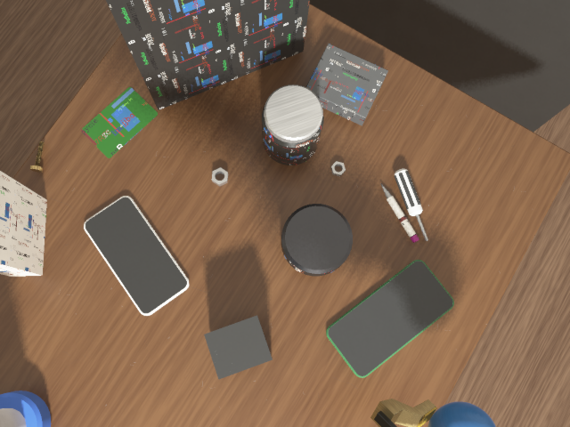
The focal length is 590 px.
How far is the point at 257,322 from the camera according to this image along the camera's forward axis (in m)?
0.641

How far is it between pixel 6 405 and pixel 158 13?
451 millimetres

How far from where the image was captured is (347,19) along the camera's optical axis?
45.34 inches

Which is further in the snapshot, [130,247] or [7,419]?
[130,247]

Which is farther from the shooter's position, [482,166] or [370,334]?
[482,166]

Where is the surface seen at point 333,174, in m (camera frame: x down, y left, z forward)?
(-0.049, -0.062, 0.750)

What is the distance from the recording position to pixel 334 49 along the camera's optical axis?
75.6cm

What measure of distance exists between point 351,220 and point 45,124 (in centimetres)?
105.3

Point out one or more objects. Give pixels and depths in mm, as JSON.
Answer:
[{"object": "screwdriver", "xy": [410, 196], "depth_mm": 729}, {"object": "block", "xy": [238, 347], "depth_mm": 635}, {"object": "card", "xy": [119, 122], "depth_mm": 756}, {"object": "can", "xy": [316, 239], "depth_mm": 698}]

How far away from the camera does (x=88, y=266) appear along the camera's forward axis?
71.8 centimetres

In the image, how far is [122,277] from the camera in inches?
27.89

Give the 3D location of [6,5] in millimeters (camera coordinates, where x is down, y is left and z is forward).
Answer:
(-551, 738, 1564)

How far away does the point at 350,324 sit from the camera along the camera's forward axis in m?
0.705

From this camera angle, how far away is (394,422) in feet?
1.855

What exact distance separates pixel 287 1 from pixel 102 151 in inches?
11.71

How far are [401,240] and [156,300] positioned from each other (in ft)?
1.012

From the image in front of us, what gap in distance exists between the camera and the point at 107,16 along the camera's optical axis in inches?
61.68

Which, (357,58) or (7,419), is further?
(357,58)
